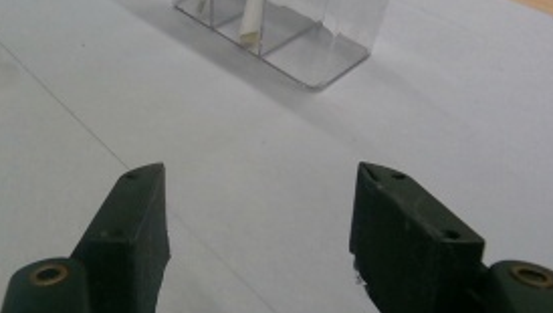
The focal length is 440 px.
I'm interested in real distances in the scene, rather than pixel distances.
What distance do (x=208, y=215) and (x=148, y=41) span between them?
0.136 metres

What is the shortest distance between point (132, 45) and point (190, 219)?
13.4cm

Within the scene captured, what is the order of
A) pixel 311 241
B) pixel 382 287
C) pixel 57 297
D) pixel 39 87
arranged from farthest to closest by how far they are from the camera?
pixel 39 87 > pixel 311 241 > pixel 382 287 > pixel 57 297

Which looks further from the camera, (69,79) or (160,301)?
(69,79)

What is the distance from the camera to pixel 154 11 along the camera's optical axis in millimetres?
292

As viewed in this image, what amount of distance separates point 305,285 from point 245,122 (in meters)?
0.093

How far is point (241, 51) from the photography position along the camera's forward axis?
27.0 centimetres

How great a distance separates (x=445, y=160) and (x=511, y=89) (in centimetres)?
8.0

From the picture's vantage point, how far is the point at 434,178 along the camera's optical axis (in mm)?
219

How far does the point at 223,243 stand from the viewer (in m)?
0.180

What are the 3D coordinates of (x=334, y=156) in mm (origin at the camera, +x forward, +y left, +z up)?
(220, -27, 0)

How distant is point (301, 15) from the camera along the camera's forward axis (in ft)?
0.738

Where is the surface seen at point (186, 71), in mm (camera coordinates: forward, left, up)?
(252, 52, 49)

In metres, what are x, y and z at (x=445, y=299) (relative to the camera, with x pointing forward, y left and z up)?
(0.075, -0.027, -0.024)

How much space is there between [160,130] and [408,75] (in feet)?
0.490

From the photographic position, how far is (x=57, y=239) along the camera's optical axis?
171mm

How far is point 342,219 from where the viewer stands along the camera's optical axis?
196 millimetres

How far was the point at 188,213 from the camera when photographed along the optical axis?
0.187m

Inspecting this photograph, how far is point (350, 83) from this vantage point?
25.9 cm

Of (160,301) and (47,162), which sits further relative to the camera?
(47,162)

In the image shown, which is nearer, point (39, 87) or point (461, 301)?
point (461, 301)

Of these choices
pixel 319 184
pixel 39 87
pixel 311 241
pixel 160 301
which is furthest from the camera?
pixel 39 87

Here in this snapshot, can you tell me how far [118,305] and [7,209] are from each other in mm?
140
